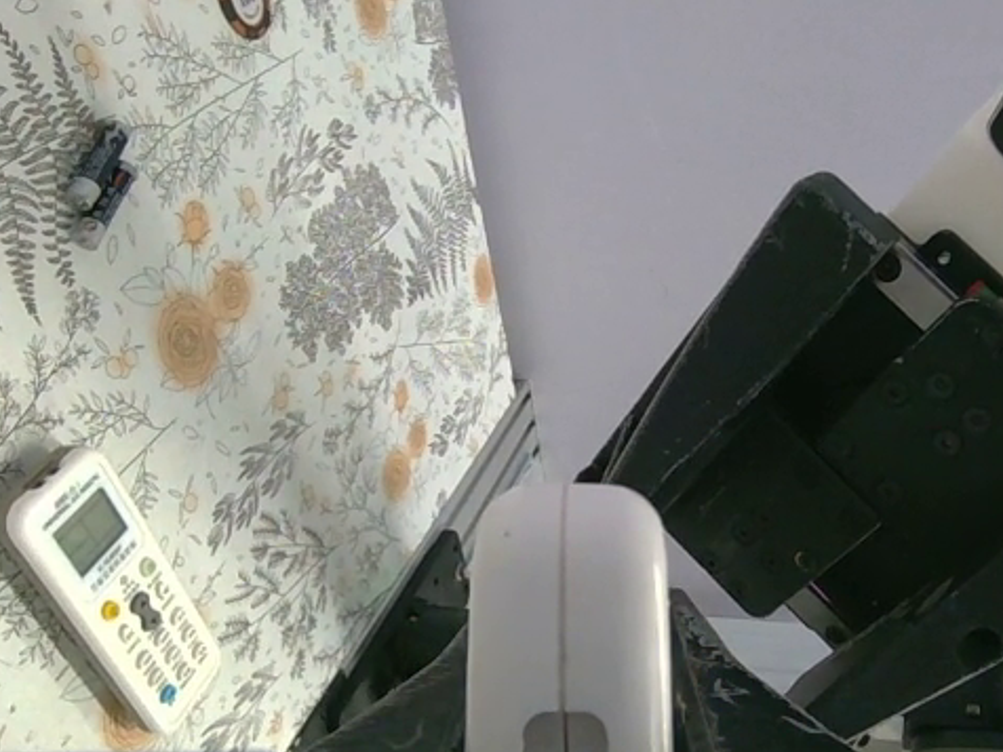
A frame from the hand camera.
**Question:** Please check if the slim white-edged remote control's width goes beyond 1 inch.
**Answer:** Yes

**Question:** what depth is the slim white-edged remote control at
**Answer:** 13.6 inches

